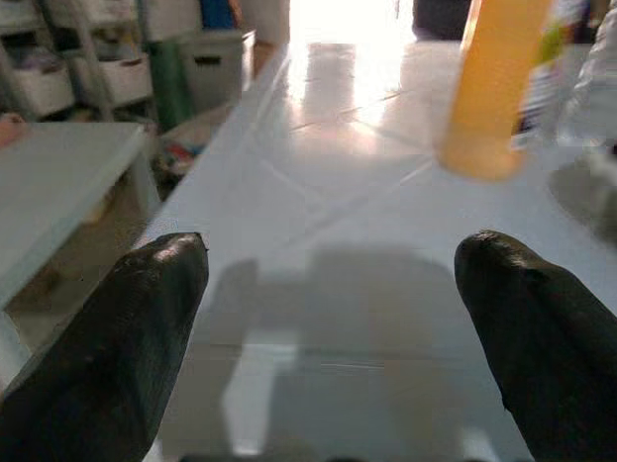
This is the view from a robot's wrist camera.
Based on this photo, what's the distance between the surface at x=360, y=170 and the surface at x=516, y=93, in cm? Digits only.

10.4

Please estimate how far the surface at x=346, y=407 lies from the surface at x=417, y=359. (Unit: cm) Digits only.

3.0

Where along the depth axis is the surface at x=417, y=359, counting from the camera, in cm? Digits only.

13.9

which one closer to camera, the surface at x=516, y=93 or the surface at x=346, y=407?

surface at x=346, y=407

Please tell me the depth of the surface at x=360, y=170 as seen from the camera. (Unit: cm) Digits only.

27.2

Which one is closer up, the surface at x=290, y=421 or the surface at x=136, y=287?

surface at x=136, y=287

